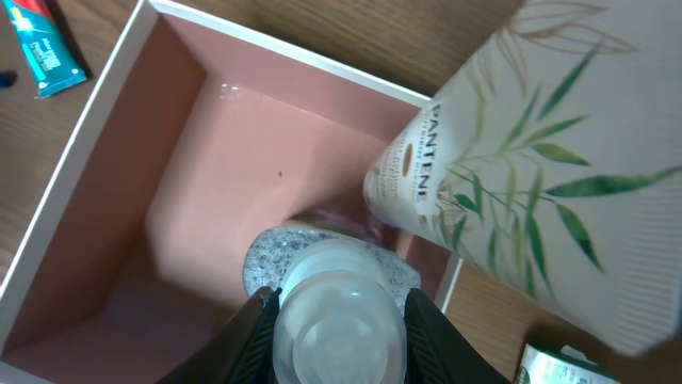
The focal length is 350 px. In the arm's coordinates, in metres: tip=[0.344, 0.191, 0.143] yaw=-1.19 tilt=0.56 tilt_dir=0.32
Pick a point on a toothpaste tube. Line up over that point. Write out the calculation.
Toothpaste tube: at (58, 73)
Spot straight below the gripper: (337, 317)
Error right in the picture ≈ -0.195 m
Error up in the picture ≈ 0.135 m
Picture right, in the arm's axes = (cos(yaw), sin(yaw)) = (cos(-1.19), sin(-1.19)) = (0.372, -0.928)
Picture up, in the arm's axes = (-sin(yaw), cos(yaw)) = (0.928, 0.372)
Move = error right × picture right + error up × picture up = -0.195 × (0.372, -0.928) + 0.135 × (0.928, 0.372) = (0.053, 0.231) m
New position = tip + move = (0.344, 0.191) + (0.053, 0.231) = (0.397, 0.422) m
Distance to move = √(0.053² + 0.231²) = 0.237 m
Lined up before the move (within 0.02 m)? 0.237 ≥ 0.02, so no
